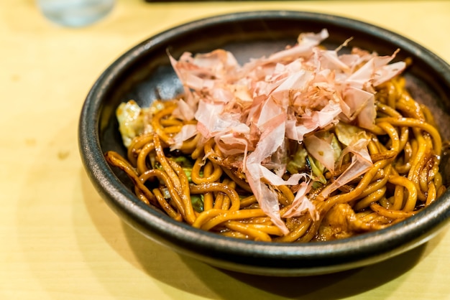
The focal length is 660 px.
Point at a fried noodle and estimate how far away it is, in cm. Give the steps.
Pixel: (312, 192)
Opposite edges: (111, 163), (438, 163)
Size in pixels = 438 − 111 = 327 px
True size ≈ 17.0 cm
Depth = focal length × true size / size in pixels = 660 × 17.0 / 327 = 34.3 cm
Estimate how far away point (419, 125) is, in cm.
35.7
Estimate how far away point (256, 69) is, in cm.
38.2
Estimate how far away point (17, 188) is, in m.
0.396
